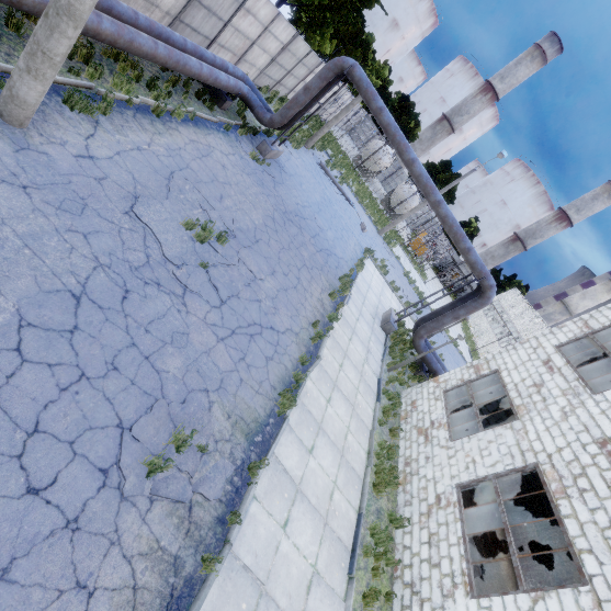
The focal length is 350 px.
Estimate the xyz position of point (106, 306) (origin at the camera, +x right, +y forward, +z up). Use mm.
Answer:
(-3378, 5880, -23)

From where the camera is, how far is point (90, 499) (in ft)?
14.1

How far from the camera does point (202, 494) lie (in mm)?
5493

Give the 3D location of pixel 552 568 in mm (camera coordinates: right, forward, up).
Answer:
(10325, 14772, -11047)

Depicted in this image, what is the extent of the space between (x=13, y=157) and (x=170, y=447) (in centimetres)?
556

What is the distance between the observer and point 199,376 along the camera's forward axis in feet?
22.0

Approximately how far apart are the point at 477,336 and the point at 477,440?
1569 inches

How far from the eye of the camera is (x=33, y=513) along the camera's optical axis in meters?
3.81

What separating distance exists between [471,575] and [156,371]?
7757 millimetres

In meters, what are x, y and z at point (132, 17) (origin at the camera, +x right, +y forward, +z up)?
(-4.75, 9.63, 7.88)

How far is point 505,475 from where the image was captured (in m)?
9.00

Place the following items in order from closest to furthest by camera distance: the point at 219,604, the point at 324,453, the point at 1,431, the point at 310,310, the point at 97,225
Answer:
the point at 1,431, the point at 219,604, the point at 97,225, the point at 324,453, the point at 310,310

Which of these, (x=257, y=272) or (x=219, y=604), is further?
(x=257, y=272)

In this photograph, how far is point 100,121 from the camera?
823 centimetres

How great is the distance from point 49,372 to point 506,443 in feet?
35.1

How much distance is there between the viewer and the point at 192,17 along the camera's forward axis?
13962 mm

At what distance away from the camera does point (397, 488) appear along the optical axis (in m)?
10.4

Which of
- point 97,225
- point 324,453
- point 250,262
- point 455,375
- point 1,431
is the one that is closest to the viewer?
point 1,431

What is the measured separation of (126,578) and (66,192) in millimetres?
6270

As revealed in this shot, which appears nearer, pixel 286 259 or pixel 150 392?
pixel 150 392

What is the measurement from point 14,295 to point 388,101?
59.2 m

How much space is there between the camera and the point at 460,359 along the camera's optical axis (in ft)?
104

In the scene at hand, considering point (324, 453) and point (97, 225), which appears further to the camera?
point (324, 453)
